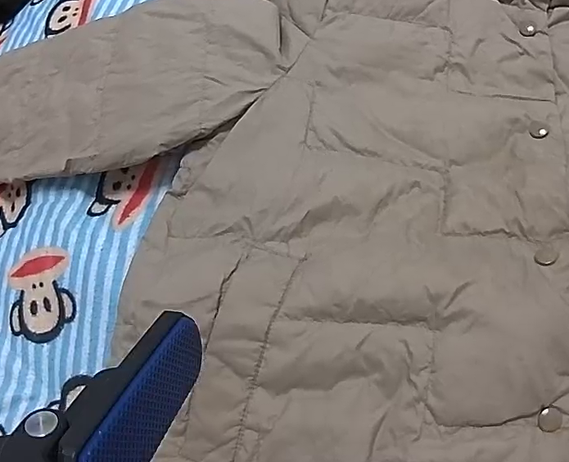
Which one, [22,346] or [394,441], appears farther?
[22,346]

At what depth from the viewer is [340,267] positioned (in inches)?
12.31

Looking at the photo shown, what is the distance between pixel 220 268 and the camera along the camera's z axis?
33.5cm

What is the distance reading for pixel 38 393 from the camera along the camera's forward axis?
1.225 ft

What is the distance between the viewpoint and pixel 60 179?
0.43 m

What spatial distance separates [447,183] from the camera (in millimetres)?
333

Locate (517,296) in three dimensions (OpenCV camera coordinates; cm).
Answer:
(13.5, 4.2, 27.5)

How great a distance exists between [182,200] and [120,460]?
29.7 cm

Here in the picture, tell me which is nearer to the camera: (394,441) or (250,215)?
(394,441)

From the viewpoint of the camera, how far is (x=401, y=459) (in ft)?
0.86

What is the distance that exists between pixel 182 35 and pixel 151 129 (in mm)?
90

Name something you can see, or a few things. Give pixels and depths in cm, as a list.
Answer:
- tan puffer jacket (453, 234): 31.3 cm

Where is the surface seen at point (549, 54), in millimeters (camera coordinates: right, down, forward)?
(213, -144, 353)

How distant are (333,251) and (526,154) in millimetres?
155

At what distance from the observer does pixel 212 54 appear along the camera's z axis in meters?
0.39

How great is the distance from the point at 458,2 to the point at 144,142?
0.28 meters

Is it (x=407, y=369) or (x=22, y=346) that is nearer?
(x=407, y=369)

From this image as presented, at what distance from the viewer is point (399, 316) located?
0.29 metres
